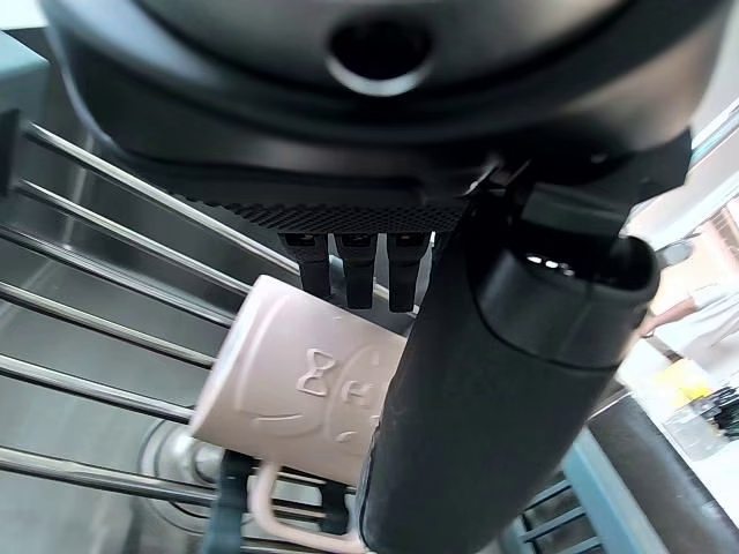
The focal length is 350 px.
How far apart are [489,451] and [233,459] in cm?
10.0

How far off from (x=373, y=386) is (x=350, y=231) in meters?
0.07

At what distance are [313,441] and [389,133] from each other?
0.11 m

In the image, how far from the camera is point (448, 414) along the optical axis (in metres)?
0.07

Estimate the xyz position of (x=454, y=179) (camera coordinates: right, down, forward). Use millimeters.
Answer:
(11, -17, 54)

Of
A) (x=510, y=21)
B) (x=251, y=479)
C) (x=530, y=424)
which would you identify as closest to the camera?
(x=510, y=21)

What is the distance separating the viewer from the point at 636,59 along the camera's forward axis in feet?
0.13

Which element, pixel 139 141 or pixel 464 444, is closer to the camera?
pixel 139 141

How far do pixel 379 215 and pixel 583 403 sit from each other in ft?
0.17

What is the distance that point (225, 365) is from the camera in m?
0.12

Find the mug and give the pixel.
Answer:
(290, 387)

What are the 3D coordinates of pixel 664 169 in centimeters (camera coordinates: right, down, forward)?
(4.3, -1.9, 5.4)

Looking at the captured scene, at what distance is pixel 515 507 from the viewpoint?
79 millimetres

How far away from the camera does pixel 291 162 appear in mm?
51

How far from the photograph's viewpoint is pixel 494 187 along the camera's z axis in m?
0.06

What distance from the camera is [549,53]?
0.04 m

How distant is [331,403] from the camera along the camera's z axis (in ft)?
0.41

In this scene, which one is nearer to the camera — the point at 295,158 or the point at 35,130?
the point at 295,158
